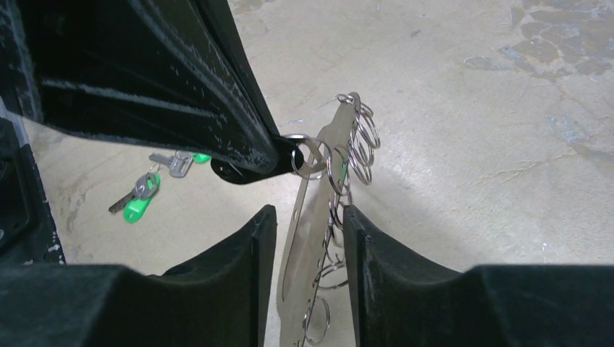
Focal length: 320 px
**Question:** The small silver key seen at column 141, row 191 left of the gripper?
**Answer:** Yep

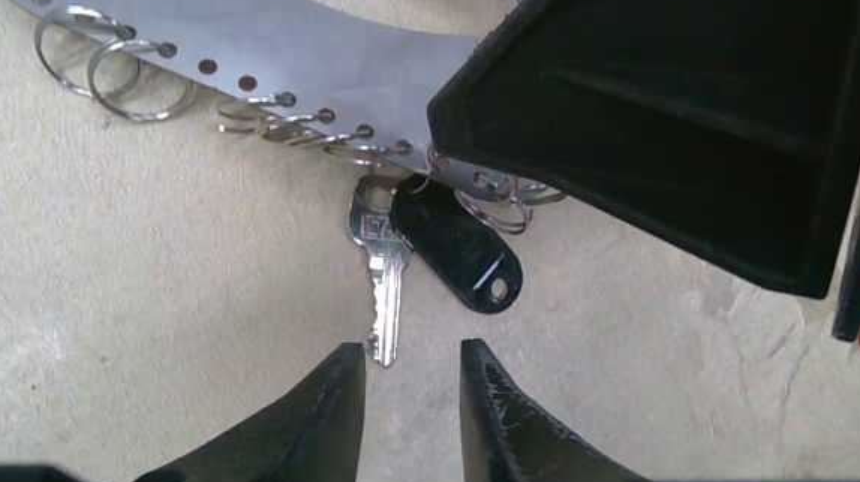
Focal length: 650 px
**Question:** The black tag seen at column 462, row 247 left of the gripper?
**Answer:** Nope

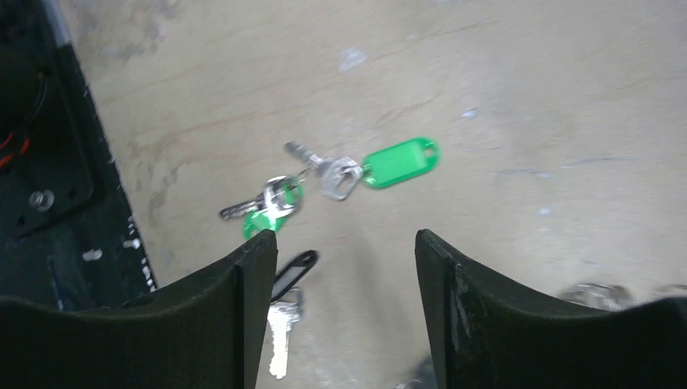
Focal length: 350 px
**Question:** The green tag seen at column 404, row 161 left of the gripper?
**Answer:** Nope

